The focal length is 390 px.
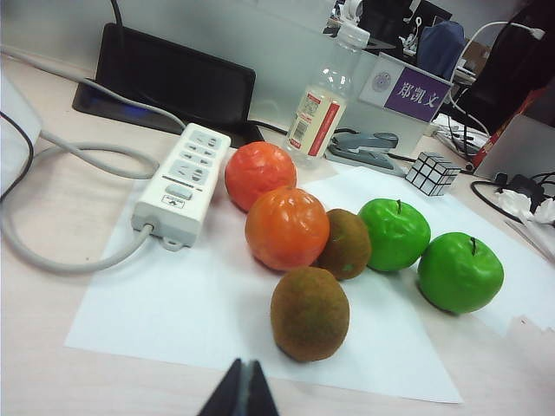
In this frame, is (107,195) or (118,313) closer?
(118,313)

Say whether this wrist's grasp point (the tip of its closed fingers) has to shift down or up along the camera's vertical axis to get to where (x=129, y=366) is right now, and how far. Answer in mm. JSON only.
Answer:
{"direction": "down", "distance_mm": 58}

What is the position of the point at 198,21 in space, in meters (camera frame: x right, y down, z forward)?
(-0.128, -0.278, 0.585)

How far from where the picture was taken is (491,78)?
1026 mm

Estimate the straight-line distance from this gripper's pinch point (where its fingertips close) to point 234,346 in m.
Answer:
0.197

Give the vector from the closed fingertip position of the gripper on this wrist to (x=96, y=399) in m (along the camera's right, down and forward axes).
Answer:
(-0.094, 0.067, 0.122)

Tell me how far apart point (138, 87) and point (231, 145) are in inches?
6.36

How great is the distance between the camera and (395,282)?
16.86 inches

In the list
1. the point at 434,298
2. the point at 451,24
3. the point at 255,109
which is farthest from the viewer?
the point at 451,24

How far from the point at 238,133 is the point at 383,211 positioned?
296 mm

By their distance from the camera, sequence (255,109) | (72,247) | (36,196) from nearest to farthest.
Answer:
(72,247)
(36,196)
(255,109)

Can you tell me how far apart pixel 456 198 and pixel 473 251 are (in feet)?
1.259

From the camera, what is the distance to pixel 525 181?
966mm

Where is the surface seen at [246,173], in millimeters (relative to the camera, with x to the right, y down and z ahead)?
(-38, -35, 394)

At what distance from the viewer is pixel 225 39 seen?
61.0 centimetres

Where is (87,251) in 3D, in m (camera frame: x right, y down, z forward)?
(-0.150, 0.032, 0.300)

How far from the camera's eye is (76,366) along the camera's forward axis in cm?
22.8

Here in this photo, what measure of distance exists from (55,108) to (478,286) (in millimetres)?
496

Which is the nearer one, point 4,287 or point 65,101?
point 4,287

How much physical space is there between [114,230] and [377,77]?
55.2cm

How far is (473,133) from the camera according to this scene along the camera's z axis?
1.196 m

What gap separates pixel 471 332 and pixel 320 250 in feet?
0.623

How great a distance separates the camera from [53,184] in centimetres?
34.9

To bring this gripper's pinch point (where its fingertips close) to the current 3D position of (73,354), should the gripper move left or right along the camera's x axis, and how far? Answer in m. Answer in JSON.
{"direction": "left", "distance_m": 0.115}

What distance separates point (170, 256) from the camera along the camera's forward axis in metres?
0.331

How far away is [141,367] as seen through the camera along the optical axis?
24.2 centimetres

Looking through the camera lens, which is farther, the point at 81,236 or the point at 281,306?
the point at 81,236
